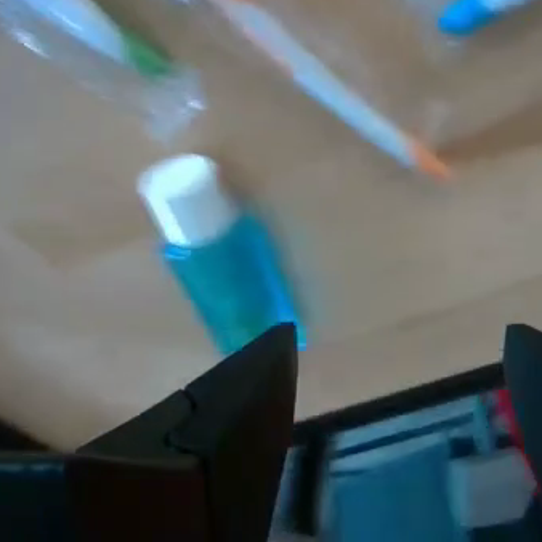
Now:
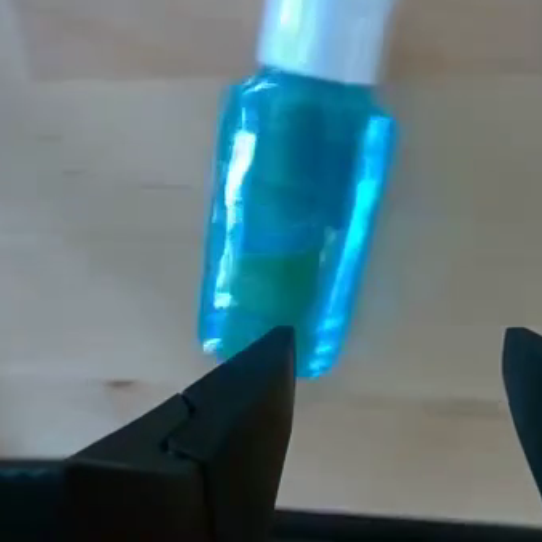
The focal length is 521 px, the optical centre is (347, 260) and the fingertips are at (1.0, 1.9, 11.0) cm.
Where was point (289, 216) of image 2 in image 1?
[227, 294]
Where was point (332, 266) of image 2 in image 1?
[268, 302]
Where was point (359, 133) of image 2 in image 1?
[242, 239]
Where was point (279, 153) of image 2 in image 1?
[203, 269]
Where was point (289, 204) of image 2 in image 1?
[224, 288]
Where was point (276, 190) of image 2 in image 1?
[213, 285]
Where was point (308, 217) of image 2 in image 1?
[238, 288]
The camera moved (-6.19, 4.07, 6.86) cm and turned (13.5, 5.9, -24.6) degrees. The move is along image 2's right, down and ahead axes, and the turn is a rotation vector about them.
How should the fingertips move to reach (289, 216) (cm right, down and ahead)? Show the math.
Match in image 1: (227, 294)
Lens distortion: small
Without the rotation = (227, 294) rotated by (-13.5, -5.9, 24.6) degrees = (135, 351)
Shift in x = 135 - 289 = -154 px
Pixels from centre = 135 - 347 = -212 px
Depth = (focal length * move right - pixels from centre * move ahead) / shift = (521 * (-6.19) - (-212) * 6.86) / (-154) = (-3224.99 - (-1454.32)) / (-154) = -1770.67 / (-154) = 11.5 cm
Right of the camera = (x - centre x) * depth / focal length = (289 - 347) * 11.5 / 521 = -1.3 cm
Down from the camera = (y - centre y) * depth / focal length = (216 - 260) * 11.5 / 521 = -1.0 cm
From the fingertips = (right, down, depth) - fingertips = (-1.3, -1.0, 11.5) - (1.0, 1.9, 11.0) = (-2.3, -2.9, 0.5) cm
Between the fingers? no
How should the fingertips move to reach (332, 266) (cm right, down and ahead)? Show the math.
Match in image 1: (268, 302)
Lens distortion: small
Without the rotation = (268, 302) rotated by (-13.5, -5.9, 24.6) degrees = (171, 377)
Shift in x = 171 - 332 = -161 px
Pixels from centre = 171 - 347 = -176 px
Depth = (focal length * move right - pixels from centre * move ahead) / shift = (521 * (-6.19) - (-176) * 6.86) / (-161) = (-3224.99 - (-1207.36)) / (-161) = -2017.63 / (-161) = 12.5 cm
Right of the camera = (x - centre x) * depth / focal length = (332 - 347) * 12.5 / 521 = -0.4 cm
Down from the camera = (y - centre y) * depth / focal length = (266 - 260) * 12.5 / 521 = 0.1 cm
From the fingertips = (right, down, depth) - fingertips = (-0.4, 0.1, 12.5) - (1.0, 1.9, 11.0) = (-1.4, -1.8, 1.5) cm
Between the fingers? no
